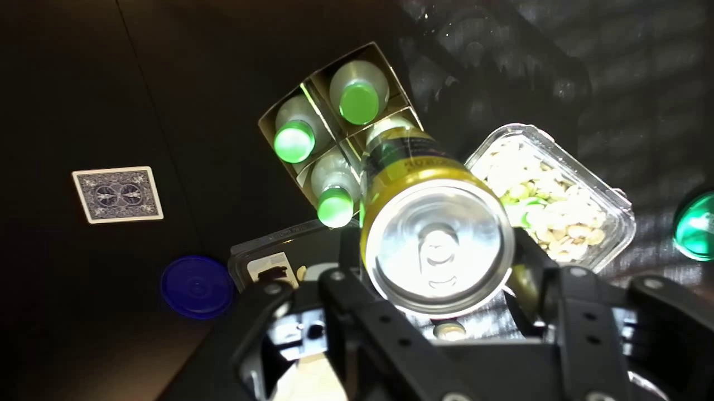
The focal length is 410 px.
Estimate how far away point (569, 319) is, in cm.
9.4
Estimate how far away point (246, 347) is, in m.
0.093
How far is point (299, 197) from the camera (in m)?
0.471
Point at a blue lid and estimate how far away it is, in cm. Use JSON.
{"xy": [197, 284], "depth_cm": 51.0}
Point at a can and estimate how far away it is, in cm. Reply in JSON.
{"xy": [437, 243], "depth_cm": 14.9}
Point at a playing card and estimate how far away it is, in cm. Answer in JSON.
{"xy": [117, 190], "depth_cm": 47.1}
